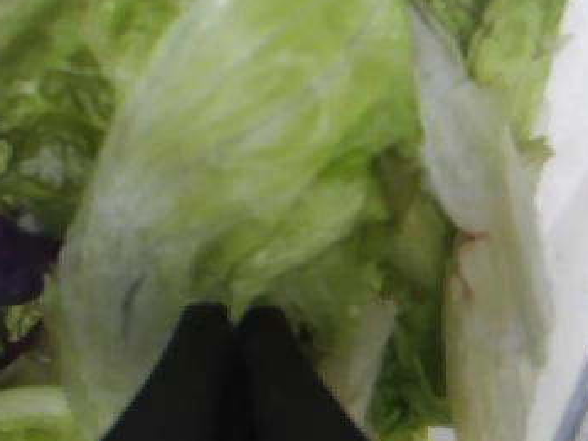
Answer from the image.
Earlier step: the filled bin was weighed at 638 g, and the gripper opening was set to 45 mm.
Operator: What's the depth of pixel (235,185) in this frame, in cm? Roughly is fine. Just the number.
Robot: 11
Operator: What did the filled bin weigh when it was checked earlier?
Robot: 638 g
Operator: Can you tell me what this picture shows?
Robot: It is a blurry close-up of leafy salad greens, mostly pale green lettuce with a bit of dark purple leaf, with a dark gripper reaching in from the bottom.
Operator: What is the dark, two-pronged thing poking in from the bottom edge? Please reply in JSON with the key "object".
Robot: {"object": "gripper fingers"}
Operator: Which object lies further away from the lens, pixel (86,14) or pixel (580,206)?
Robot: pixel (580,206)
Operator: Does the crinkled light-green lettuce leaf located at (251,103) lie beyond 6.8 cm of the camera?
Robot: Yep.
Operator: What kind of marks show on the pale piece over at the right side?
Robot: Reddish-brown streaks
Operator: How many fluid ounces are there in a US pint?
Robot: There are 16 US fluid ounces in a US pint.
